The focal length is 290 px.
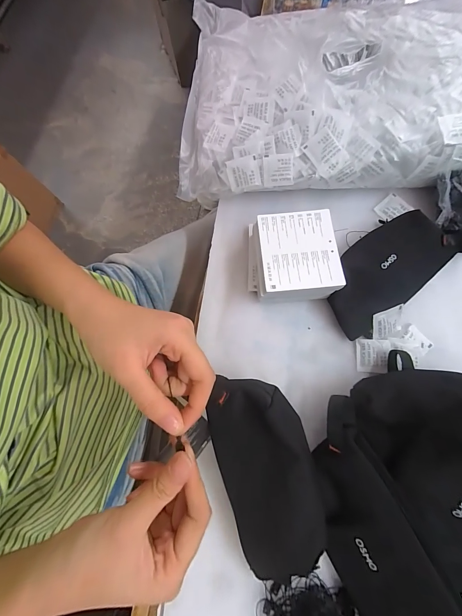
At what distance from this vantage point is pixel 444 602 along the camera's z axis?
25.3 cm

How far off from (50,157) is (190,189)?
1.50 m

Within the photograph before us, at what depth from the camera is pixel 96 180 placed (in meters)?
1.42

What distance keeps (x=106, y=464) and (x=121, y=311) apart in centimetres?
23.4

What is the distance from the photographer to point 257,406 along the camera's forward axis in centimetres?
27.6

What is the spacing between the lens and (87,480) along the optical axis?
0.34m

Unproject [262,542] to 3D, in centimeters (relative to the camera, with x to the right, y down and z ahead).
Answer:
(3.1, 22.3, 31.2)

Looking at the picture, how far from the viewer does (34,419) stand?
0.931 ft

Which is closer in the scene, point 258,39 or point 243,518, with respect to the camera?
point 243,518

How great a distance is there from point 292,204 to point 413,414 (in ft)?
0.95

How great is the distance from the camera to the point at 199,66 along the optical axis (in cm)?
42.4

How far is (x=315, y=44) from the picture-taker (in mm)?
360

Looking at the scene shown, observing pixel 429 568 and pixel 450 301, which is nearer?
pixel 429 568

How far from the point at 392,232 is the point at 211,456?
0.35 m

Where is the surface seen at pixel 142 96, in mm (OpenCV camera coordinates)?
(-492, -1191, 1484)

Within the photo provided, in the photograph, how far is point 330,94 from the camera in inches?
13.32

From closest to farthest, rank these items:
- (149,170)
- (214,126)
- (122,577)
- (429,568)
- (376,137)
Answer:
(122,577) → (429,568) → (376,137) → (214,126) → (149,170)

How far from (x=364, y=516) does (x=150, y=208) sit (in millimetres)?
1305

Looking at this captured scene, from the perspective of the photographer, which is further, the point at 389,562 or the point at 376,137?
the point at 376,137

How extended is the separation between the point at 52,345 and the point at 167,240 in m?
0.25

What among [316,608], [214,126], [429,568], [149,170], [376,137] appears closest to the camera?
[429,568]

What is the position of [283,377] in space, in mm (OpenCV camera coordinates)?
(66, 81, 370)

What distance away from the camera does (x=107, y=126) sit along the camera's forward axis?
4.889 ft
